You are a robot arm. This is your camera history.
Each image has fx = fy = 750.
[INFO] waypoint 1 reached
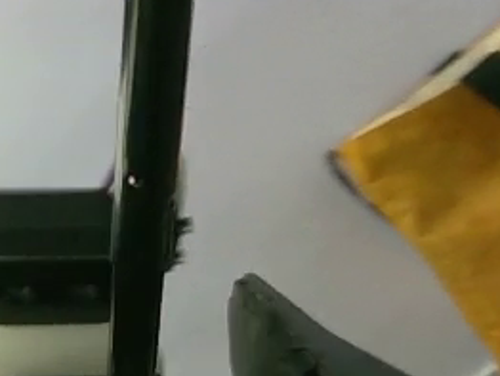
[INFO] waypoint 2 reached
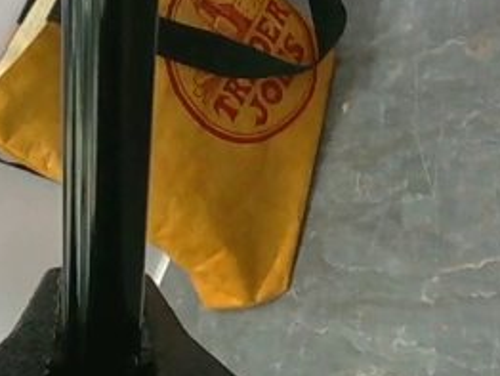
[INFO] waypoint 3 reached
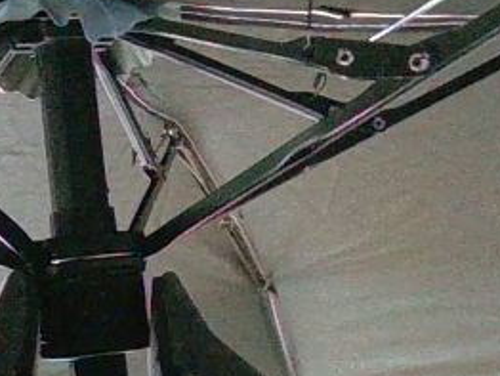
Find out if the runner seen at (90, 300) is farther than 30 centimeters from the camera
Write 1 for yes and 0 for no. 0
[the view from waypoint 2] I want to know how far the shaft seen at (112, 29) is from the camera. approx. 8.6 centimeters
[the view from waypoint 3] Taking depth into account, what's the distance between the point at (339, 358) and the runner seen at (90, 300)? approx. 39.5 centimeters
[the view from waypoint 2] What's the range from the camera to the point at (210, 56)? approx. 60.9 centimeters
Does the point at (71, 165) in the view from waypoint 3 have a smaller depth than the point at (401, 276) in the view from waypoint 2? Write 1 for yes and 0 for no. 1
